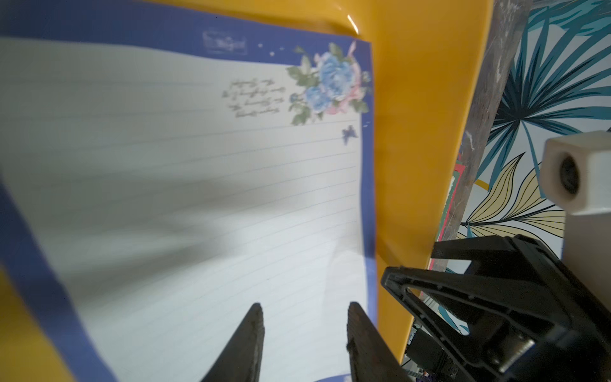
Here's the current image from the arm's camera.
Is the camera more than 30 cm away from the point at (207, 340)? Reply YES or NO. NO
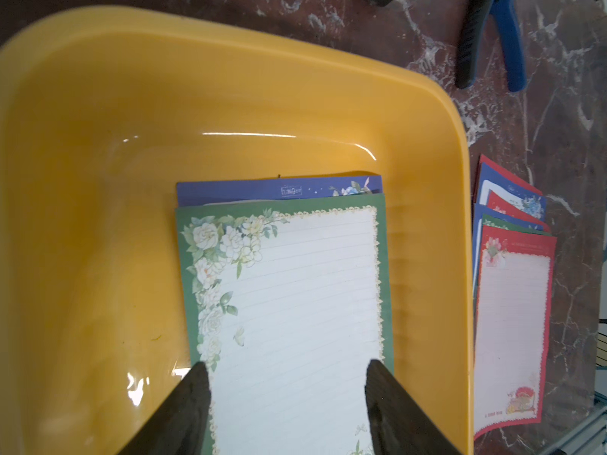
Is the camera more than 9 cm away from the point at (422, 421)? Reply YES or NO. NO
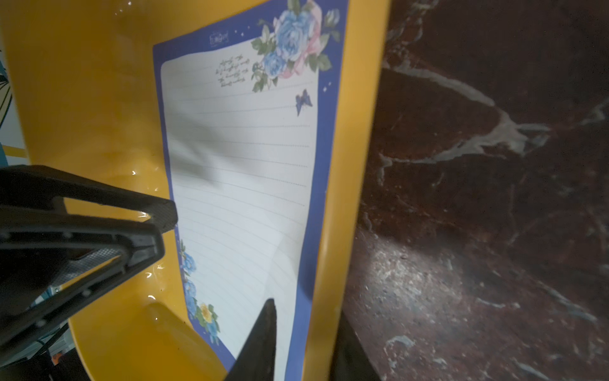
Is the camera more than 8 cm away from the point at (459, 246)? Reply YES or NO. YES
